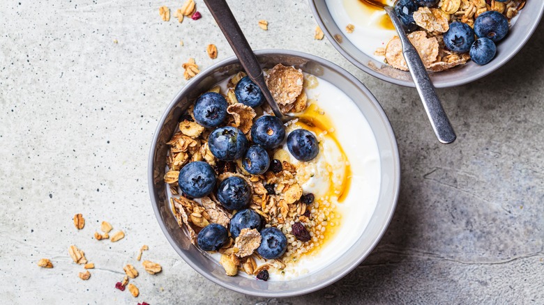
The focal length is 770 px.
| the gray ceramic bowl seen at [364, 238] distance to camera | 38.9 centimeters |
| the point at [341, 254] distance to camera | 39.3 centimeters |
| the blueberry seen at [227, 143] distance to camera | 36.8 centimeters |
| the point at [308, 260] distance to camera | 39.4 centimeters |
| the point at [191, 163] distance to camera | 37.8 centimeters |
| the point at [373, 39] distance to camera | 40.2 centimeters |
